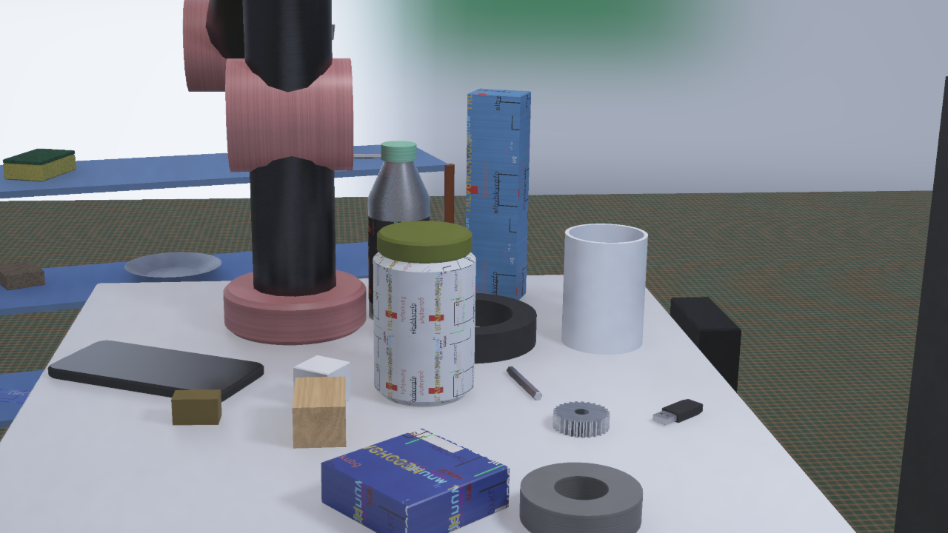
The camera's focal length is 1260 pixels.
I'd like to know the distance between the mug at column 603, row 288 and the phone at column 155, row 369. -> ~35.2 cm
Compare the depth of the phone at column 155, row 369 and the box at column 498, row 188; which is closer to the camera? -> the phone
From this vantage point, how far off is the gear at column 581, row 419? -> ~85.6 cm
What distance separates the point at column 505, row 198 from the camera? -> ~112.2 cm
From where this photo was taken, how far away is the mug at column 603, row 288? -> ~100.2 cm
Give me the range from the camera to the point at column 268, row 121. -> ~98.8 cm
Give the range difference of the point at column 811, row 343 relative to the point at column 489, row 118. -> ~256.8 cm
